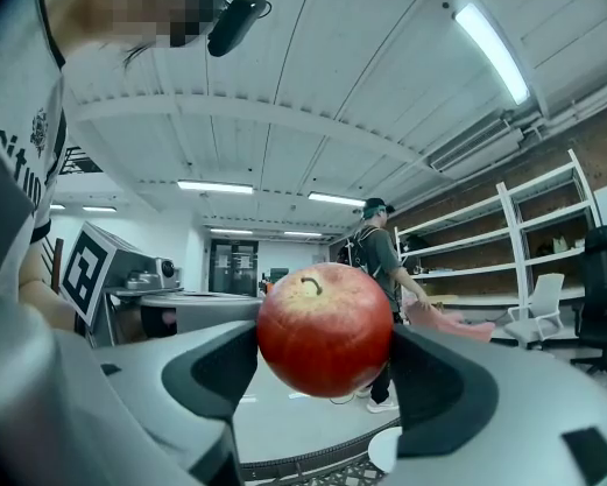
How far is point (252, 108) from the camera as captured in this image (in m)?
1.46

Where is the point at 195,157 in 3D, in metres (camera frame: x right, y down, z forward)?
(-1.624, -1.224, 2.259)

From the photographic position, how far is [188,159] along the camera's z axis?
89.15 inches

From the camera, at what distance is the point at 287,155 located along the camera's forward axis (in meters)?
2.33

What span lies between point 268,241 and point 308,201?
283.4 centimetres

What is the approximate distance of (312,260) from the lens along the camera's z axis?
20.076 ft

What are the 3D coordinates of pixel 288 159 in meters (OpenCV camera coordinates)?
(-0.238, -1.213, 2.400)

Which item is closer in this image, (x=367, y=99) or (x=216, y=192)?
(x=367, y=99)

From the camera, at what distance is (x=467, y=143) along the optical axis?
58.30 inches

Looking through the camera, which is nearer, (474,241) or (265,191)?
(474,241)

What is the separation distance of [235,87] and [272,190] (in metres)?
2.08

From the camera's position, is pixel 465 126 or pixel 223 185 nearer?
pixel 465 126

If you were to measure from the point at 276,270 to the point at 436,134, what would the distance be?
3556 mm

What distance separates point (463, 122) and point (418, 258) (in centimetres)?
235.2

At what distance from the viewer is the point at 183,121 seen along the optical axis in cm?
158.6

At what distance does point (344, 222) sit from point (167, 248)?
15.521ft

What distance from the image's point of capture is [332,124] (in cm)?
169.3

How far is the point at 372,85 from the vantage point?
1221 mm

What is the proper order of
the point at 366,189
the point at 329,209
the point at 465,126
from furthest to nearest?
the point at 329,209 → the point at 366,189 → the point at 465,126

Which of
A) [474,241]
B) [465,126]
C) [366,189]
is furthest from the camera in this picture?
[366,189]

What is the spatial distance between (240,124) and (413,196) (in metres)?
3.39

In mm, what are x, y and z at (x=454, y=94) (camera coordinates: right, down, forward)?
(1517, -1539, 1059)

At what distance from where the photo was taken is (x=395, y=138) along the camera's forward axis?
1863mm
